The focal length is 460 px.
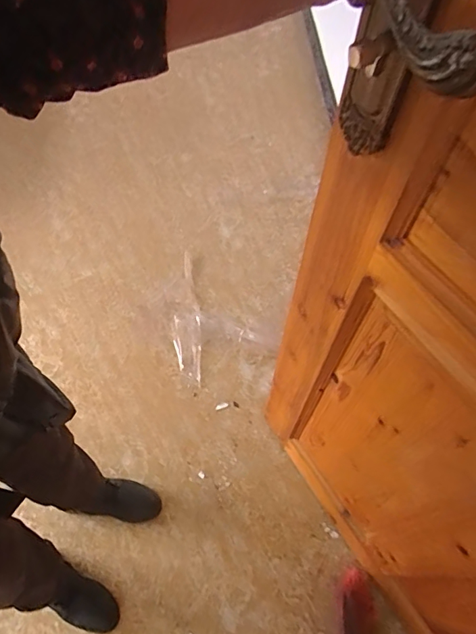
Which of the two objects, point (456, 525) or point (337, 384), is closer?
point (456, 525)

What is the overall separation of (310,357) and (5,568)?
1.821 ft

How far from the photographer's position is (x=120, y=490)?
1.006 metres

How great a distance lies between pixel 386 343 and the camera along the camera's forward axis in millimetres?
572

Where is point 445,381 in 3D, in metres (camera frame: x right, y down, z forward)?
(0.217, 0.070, 0.505)

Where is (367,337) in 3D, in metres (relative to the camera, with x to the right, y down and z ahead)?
(0.162, 0.029, 0.601)

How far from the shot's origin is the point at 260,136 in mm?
1706

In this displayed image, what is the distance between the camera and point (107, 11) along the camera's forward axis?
0.306 meters

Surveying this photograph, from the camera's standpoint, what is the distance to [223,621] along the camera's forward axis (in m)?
0.959

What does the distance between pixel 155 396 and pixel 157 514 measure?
30.8 centimetres

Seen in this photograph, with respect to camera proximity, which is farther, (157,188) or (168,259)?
(157,188)

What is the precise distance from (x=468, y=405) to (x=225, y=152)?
4.597 ft

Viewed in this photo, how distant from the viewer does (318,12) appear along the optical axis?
1.750 metres

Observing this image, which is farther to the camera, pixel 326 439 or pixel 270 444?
pixel 270 444

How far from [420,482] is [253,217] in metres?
1.054

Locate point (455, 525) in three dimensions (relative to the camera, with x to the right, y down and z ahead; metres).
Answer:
(0.287, 0.280, 0.625)

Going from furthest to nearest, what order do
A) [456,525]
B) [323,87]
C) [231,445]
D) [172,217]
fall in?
[323,87] → [172,217] → [231,445] → [456,525]

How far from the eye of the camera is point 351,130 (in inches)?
16.78

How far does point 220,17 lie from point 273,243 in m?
1.155

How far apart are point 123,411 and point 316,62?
4.773ft

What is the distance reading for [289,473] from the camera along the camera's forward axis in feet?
3.677

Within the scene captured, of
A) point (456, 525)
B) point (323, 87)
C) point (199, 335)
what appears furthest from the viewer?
point (323, 87)

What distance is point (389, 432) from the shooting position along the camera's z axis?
0.667 meters
